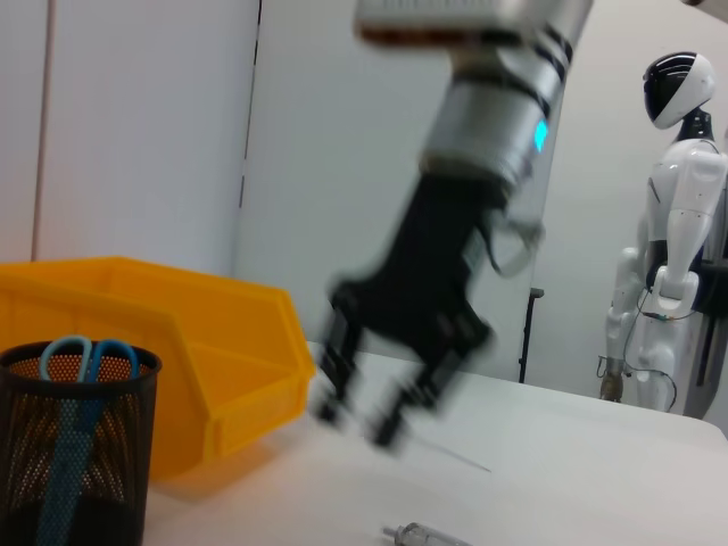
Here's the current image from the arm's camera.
How far is point <527, 520> from me, looking through this camera, in cm? Roughly is fine. Leave out the unit. Answer: 48
Which of point <33, 270> and point <66, 356> is the camera farther from? Answer: point <33, 270>
Relative to the camera, is point <354, 131> nearer than point <618, 370>? Answer: Yep
How far into the scene is point <388, 182>, counting from the camera, in cm? Roughly is fine. Leave out the unit. Answer: 89
Q: distance between point <66, 356> and point <33, 270>, in cm? Roughly is fine. Leave out the unit. Answer: 17
